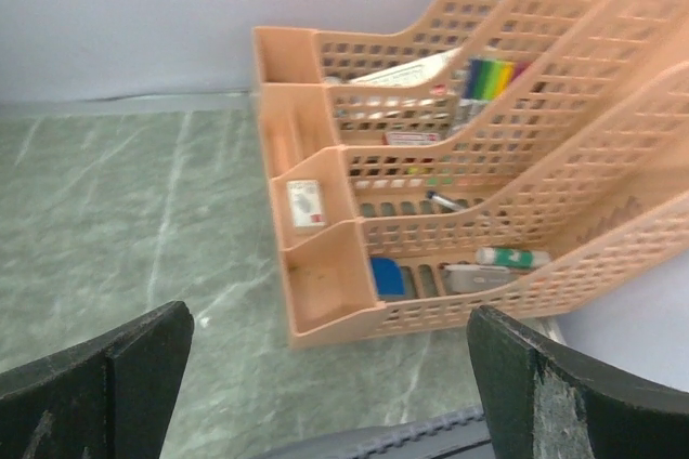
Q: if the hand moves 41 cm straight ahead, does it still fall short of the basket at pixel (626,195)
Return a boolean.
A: False
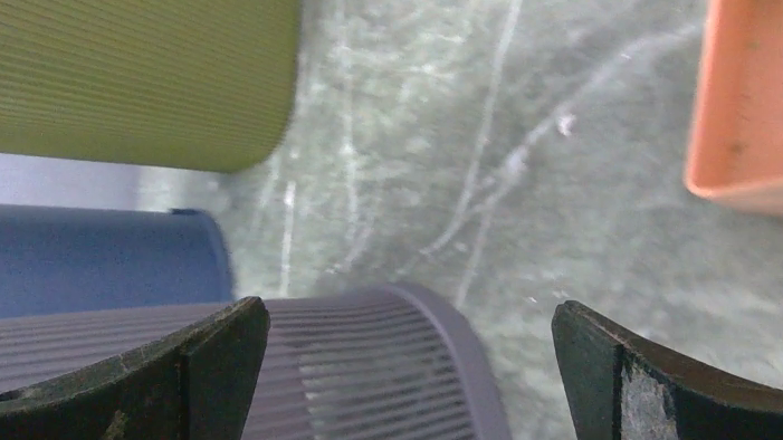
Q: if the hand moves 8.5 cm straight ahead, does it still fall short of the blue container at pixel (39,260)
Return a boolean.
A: True
